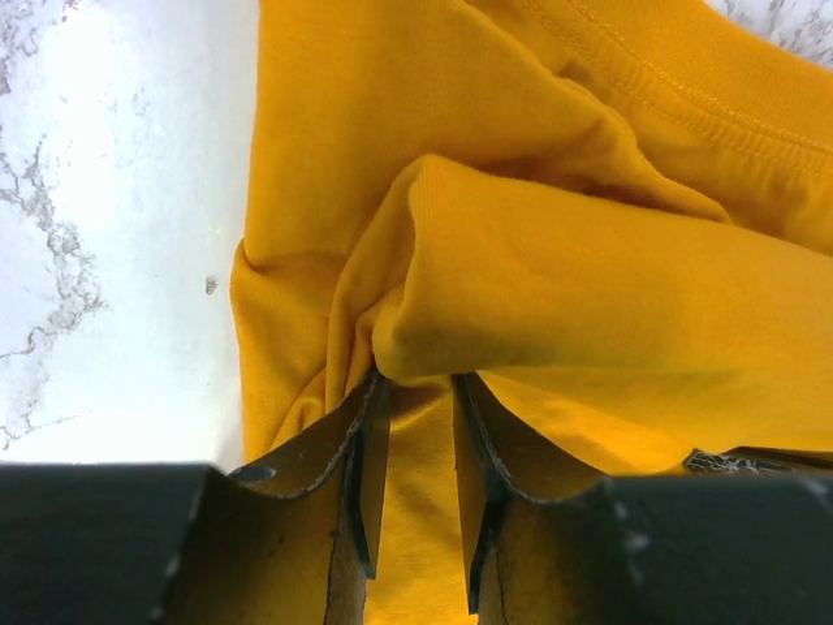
Q: What lateral correction lines the TCP up with the cloth at (565,201)?
A: 3.9cm right.
Q: Along the gripper's pointing direction, how far is the fingertip plane from the cloth at (565,201)?
A: 2.8cm.
